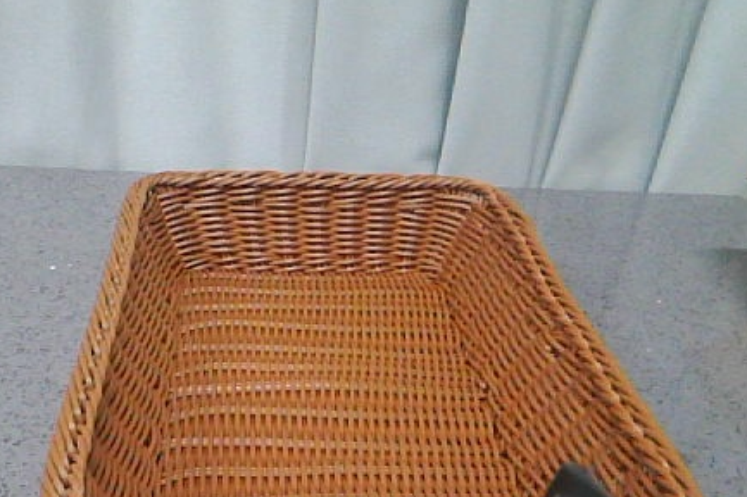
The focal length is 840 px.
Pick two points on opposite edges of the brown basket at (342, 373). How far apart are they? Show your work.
True span ≈ 24.2 cm
Edges: (68, 394), (637, 394)
Span in pixels = 637 − 68 = 569 px
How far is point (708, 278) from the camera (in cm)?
61.1
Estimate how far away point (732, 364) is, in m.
0.517
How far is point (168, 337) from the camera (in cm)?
47.6
